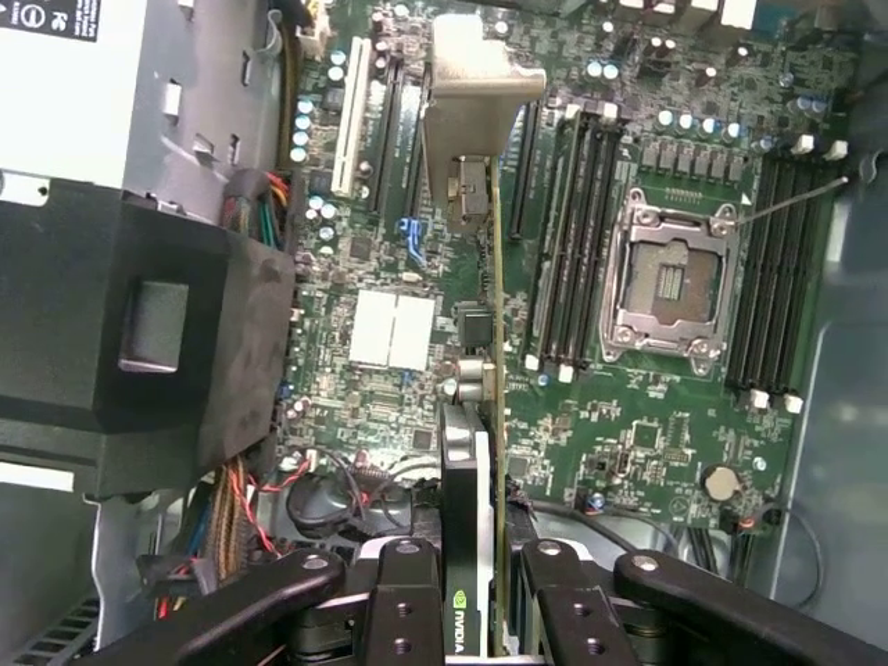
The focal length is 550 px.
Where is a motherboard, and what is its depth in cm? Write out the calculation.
Position in the image: (661, 274)
Edges: (304, 206), (818, 281)
Apparent span = √((818 − 304)² + (281 − 206)²) = 519 px
True span ≈ 30.7 cm
Depth = focal length × true span ÷ apparent span = 550 × 30.7 ÷ 519 = 32.5 cm
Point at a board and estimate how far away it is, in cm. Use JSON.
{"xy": [680, 422], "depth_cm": 32.8}
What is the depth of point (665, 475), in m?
0.329
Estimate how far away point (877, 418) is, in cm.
27.2
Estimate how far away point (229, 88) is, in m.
0.242
